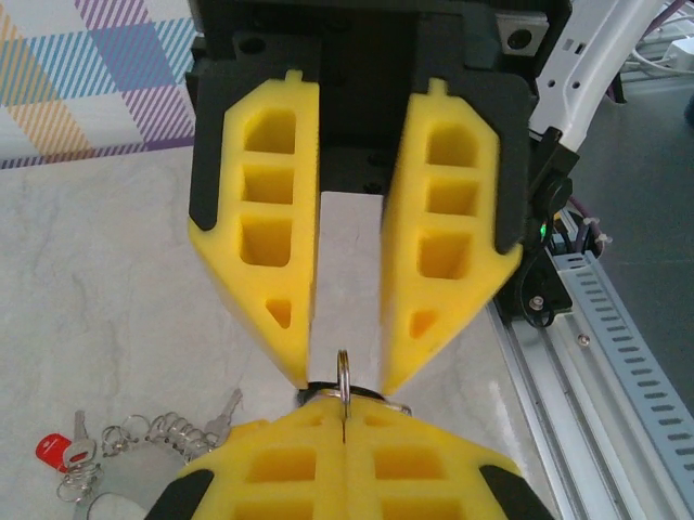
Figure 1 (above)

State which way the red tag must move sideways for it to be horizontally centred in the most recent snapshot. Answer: right
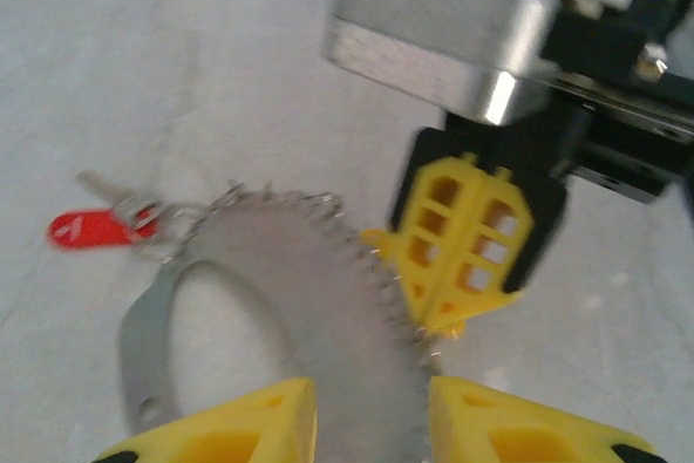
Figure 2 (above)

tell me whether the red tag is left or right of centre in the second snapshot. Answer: left
